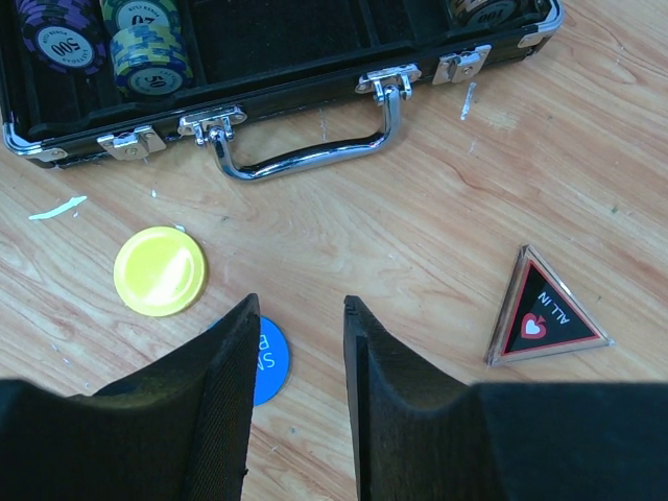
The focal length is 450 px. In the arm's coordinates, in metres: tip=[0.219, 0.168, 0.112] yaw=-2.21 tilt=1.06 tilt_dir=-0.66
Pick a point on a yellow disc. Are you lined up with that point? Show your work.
Yellow disc: at (161, 260)
Going straight down, the gripper lands at: (304, 318)
Error right in the image ≈ -0.079 m
Error up in the image ≈ 0.031 m
Image right, in the arm's axes = (cos(yaw), sin(yaw)) = (cos(-2.21), sin(-2.21)) = (-0.597, -0.803)
Image up, in the arm's axes = (-sin(yaw), cos(yaw)) = (0.803, -0.597)
Move = error right × image right + error up × image up = -0.079 × (-0.597, -0.803) + 0.031 × (0.803, -0.597) = (0.072, 0.045) m
New position = tip + move = (0.219, 0.168) + (0.072, 0.045) = (0.291, 0.213) m
Distance to move = √(0.072² + 0.045²) = 0.085 m
Lined up (within 0.02 m)? 0.085 ≥ 0.02, so no
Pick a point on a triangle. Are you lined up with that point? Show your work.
Triangle: at (545, 326)
Going straight down, the gripper lands at: (304, 318)
Error right in the image ≈ 0.132 m
Error up in the image ≈ -0.004 m
Image right, in the arm's axes = (cos(yaw), sin(yaw)) = (cos(-2.21), sin(-2.21)) = (-0.597, -0.803)
Image up, in the arm's axes = (-sin(yaw), cos(yaw)) = (0.803, -0.597)
Move = error right × image right + error up × image up = 0.132 × (-0.597, -0.803) + (-0.004) × (0.803, -0.597) = (-0.082, -0.104) m
New position = tip + move = (0.219, 0.168) + (-0.082, -0.104) = (0.137, 0.064) m
Distance to move = √((-0.082)² + (-0.104)²) = 0.132 m
Lined up (within 0.02 m)? 0.132 ≥ 0.02, so no
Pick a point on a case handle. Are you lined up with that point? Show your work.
Case handle: at (388, 82)
Going straight down, the gripper lands at: (304, 318)
Error right in the image ≈ 0.042 m
Error up in the image ≈ 0.121 m
Image right, in the arm's axes = (cos(yaw), sin(yaw)) = (cos(-2.21), sin(-2.21)) = (-0.597, -0.803)
Image up, in the arm's axes = (-sin(yaw), cos(yaw)) = (0.803, -0.597)
Move = error right × image right + error up × image up = 0.042 × (-0.597, -0.803) + 0.121 × (0.803, -0.597) = (0.072, -0.106) m
New position = tip + move = (0.219, 0.168) + (0.072, -0.106) = (0.291, 0.062) m
Distance to move = √(0.072² + (-0.106)²) = 0.128 m
Lined up (within 0.02 m)? 0.128 ≥ 0.02, so no
